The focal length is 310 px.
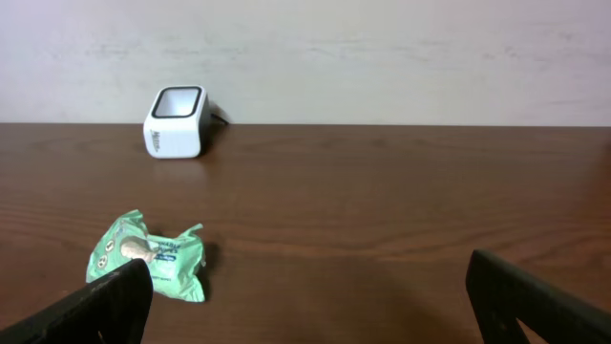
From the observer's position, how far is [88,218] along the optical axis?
1.240 ft

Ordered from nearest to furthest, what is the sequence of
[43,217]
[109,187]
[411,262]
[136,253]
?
[136,253] → [411,262] → [43,217] → [109,187]

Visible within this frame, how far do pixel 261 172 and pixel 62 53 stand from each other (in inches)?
18.13

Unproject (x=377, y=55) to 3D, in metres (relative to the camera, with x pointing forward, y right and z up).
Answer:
(0.544, 0.132, 0.202)

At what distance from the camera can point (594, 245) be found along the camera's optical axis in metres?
0.323

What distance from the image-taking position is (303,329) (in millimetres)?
250

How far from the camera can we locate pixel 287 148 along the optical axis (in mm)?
522

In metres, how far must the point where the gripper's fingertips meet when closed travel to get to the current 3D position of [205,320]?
0.205

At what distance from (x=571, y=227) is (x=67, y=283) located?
1.751 feet

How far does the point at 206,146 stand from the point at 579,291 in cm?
51.3

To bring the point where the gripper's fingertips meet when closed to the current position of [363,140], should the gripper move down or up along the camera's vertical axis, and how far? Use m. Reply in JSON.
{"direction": "up", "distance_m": 0.087}

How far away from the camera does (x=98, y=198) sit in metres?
0.413

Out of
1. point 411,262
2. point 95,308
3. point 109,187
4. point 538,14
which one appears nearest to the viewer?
point 95,308

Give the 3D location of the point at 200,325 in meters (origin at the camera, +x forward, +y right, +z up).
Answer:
(0.255, -0.085, -0.128)

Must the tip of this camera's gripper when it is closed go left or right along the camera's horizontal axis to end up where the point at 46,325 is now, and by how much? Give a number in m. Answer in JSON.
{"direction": "left", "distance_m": 0.052}

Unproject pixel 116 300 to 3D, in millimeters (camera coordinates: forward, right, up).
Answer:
(76, -46, -32)

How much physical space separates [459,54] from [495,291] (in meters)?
0.557

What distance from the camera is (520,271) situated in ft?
0.249

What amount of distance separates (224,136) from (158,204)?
210mm

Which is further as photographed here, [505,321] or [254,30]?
[254,30]

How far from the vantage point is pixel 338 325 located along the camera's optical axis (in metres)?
0.252

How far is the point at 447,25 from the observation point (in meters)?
0.513

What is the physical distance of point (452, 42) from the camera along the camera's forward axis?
526mm

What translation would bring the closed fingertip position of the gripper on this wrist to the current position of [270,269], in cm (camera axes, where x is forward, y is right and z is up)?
(20.9, -3.1, -6.2)

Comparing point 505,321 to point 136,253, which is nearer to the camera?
point 505,321

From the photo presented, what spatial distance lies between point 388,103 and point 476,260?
0.533 metres

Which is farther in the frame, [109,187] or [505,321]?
[109,187]
